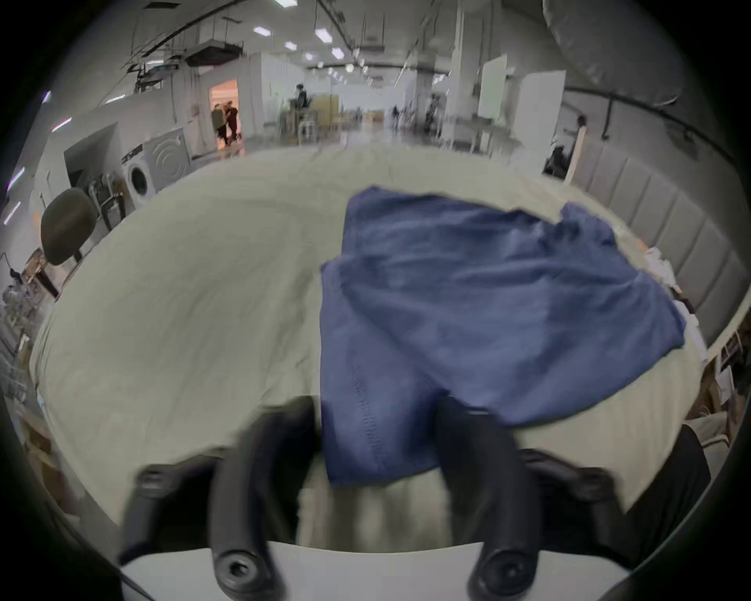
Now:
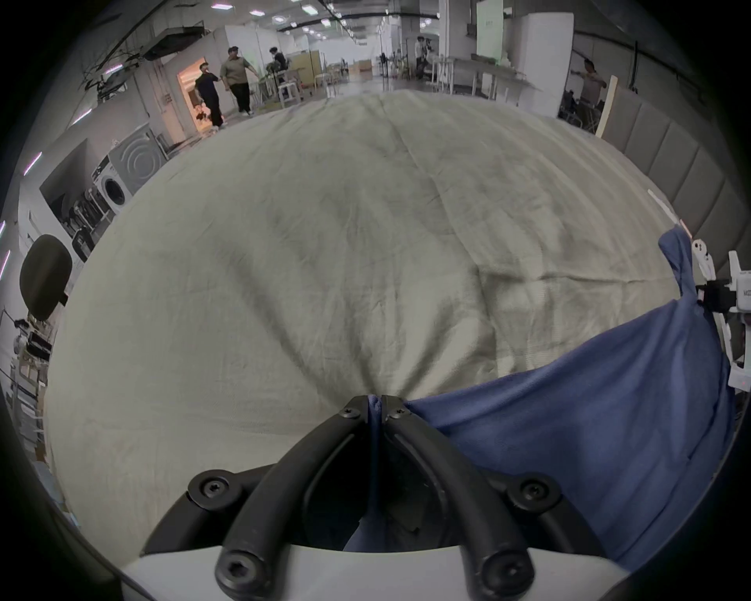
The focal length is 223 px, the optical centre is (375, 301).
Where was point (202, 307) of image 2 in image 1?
[279, 211]
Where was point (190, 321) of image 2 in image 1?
[269, 216]
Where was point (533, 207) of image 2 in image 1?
[458, 196]
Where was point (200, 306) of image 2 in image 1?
[278, 211]
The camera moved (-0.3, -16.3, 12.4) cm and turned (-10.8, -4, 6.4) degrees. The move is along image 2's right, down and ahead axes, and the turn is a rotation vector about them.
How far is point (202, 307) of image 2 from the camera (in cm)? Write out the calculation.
In image 1: (279, 211)
Lens distortion: too large to triangulate
Depth ≈ 13.1 cm
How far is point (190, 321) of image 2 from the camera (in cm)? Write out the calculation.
In image 1: (269, 216)
Lens distortion: too large to triangulate
Depth ≈ 12.7 cm
